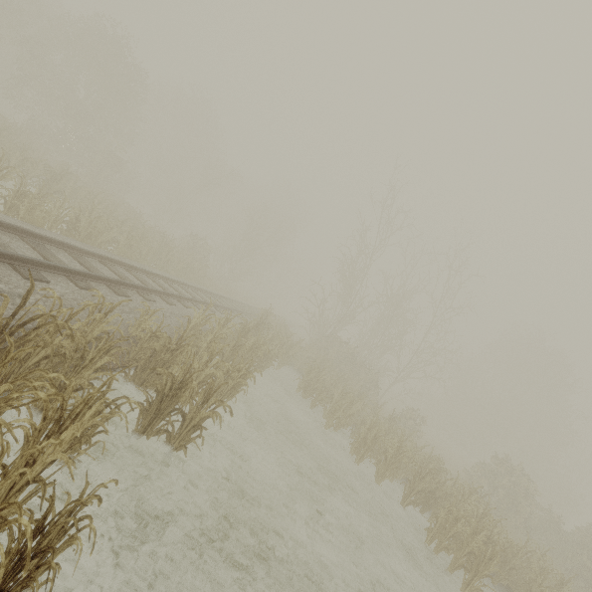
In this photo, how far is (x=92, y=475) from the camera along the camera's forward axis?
4.48 meters

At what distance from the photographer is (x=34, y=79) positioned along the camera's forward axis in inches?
919

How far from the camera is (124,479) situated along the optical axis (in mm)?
4769

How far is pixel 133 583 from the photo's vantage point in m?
3.60

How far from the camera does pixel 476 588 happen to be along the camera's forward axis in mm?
7775

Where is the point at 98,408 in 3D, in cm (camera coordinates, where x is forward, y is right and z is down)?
(393, -240, 138)

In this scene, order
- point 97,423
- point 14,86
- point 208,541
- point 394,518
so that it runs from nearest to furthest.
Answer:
point 97,423
point 208,541
point 394,518
point 14,86

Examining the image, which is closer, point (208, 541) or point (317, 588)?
point (208, 541)

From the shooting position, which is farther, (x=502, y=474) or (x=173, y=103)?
(x=173, y=103)

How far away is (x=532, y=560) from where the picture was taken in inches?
394

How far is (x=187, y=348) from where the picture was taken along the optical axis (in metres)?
6.39

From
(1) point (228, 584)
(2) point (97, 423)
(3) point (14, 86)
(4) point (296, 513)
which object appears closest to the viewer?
(2) point (97, 423)

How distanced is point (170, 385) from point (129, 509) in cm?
171

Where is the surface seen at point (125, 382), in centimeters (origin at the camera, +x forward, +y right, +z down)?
(650, -344, 176)

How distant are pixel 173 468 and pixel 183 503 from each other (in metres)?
0.72

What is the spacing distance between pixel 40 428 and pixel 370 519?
28.1 feet

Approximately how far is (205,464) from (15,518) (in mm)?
4604

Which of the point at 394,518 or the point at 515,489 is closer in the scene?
the point at 394,518

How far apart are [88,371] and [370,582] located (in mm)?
6544
